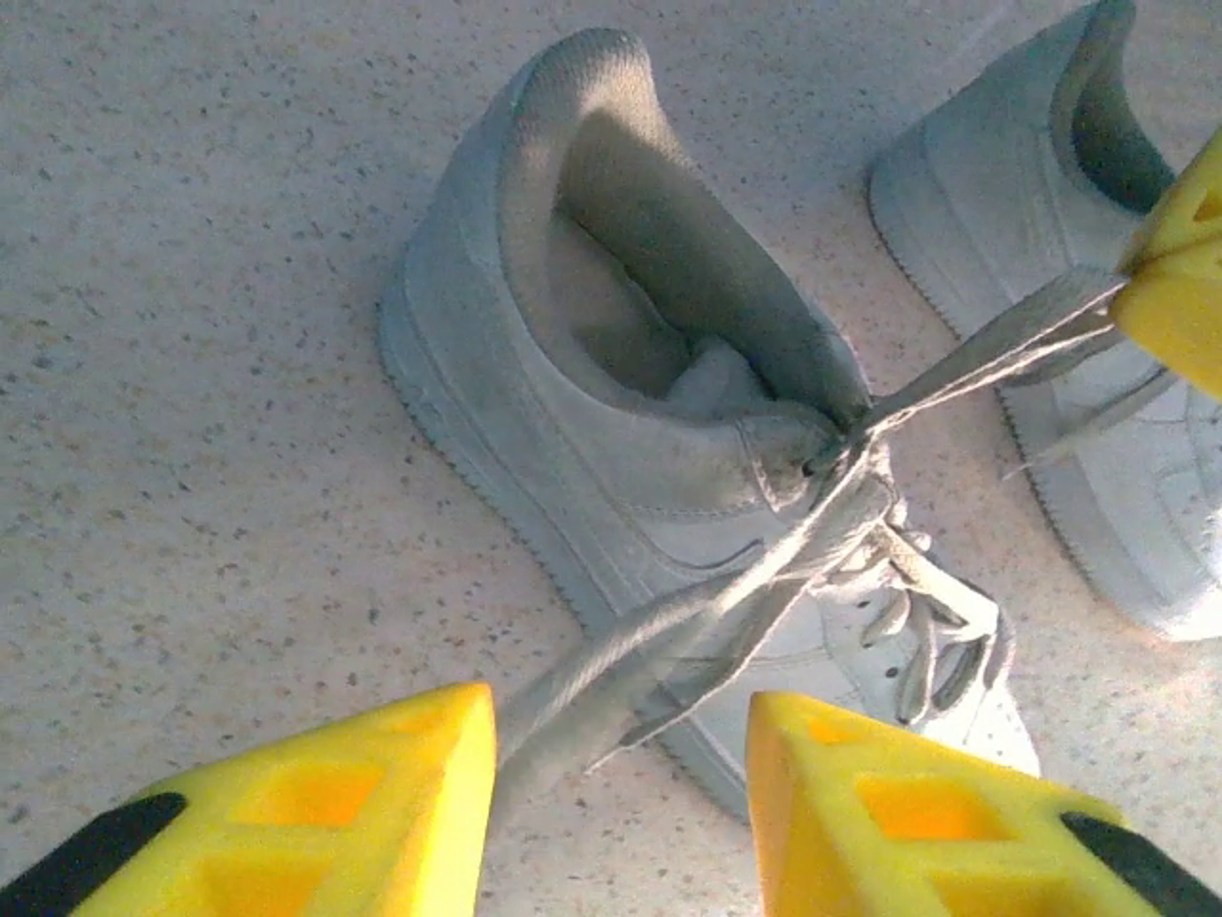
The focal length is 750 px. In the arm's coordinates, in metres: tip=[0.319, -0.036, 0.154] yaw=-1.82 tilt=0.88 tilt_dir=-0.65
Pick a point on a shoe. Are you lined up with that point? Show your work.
Shoe: at (1033, 176)
Spot straight below the gripper: (414, 714)
Gap right in the picture ≈ 0.213 m
Gap up in the picture ≈ 0.203 m
Picture right, in the arm's axes = (cos(yaw), sin(yaw)) = (cos(-1.82), sin(-1.82)) = (-0.247, -0.969)
Picture up, in the arm's axes = (-sin(yaw), cos(yaw)) = (0.969, -0.247)
Move = gap right · picture right + gap up · picture up = 0.213 · (-0.247, -0.969) + 0.203 · (0.969, -0.247) = (0.144, -0.257) m
New position = tip + move = (0.319, -0.036) + (0.144, -0.257) = (0.463, -0.293) m
Length of the move = √(0.144² + (-0.257)²) = 0.295 m
Lined up (within 0.02 m)? 0.295 ≥ 0.02, so no
